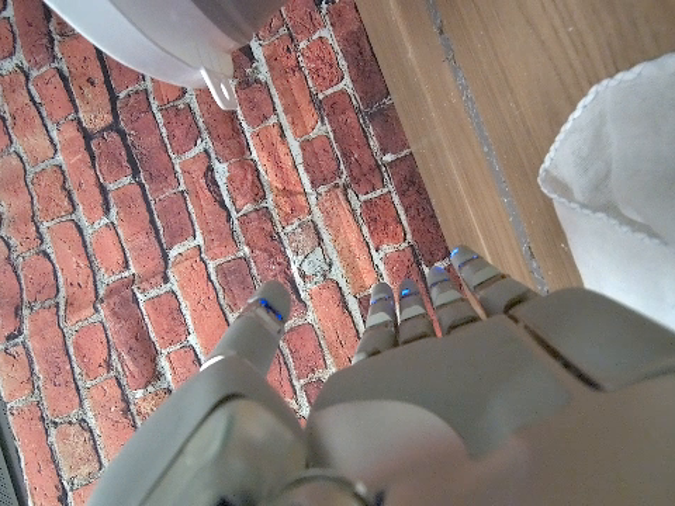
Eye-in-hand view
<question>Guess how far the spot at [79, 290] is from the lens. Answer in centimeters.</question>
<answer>60.4 cm.</answer>
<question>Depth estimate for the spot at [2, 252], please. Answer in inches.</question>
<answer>25.1 in.</answer>
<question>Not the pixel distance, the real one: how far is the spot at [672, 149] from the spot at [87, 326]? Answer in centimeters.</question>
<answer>75.3 cm.</answer>
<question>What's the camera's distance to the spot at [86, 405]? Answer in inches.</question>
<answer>22.5 in.</answer>
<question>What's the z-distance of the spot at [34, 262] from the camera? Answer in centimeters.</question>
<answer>62.5 cm.</answer>
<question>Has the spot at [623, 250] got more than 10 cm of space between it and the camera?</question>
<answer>Yes.</answer>
